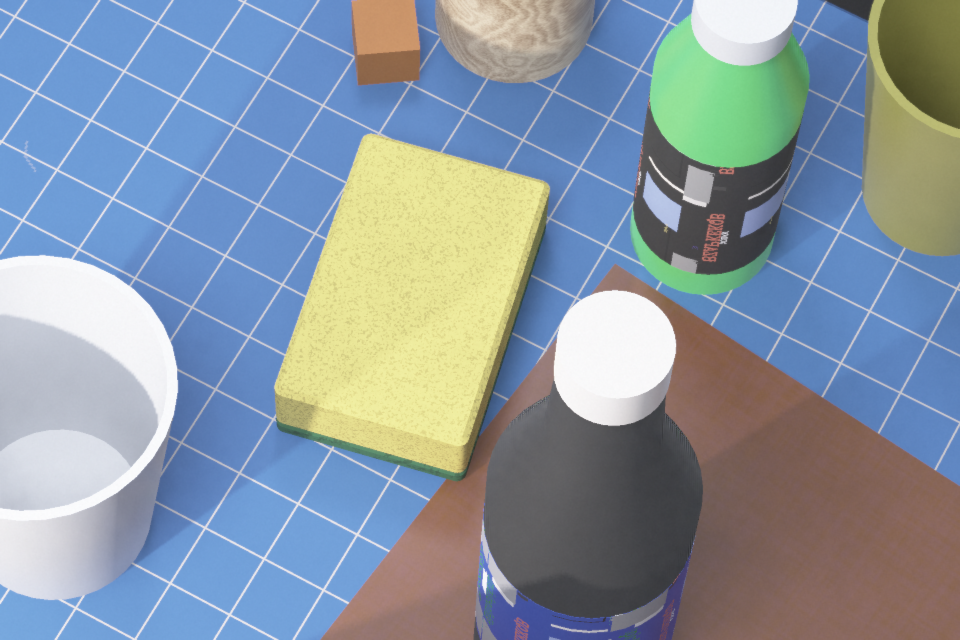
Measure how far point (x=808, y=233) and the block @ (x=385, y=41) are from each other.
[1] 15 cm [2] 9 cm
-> 1
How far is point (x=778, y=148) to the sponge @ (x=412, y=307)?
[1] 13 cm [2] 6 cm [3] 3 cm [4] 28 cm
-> 1
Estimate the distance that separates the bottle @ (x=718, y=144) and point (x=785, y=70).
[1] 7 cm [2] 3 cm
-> 2
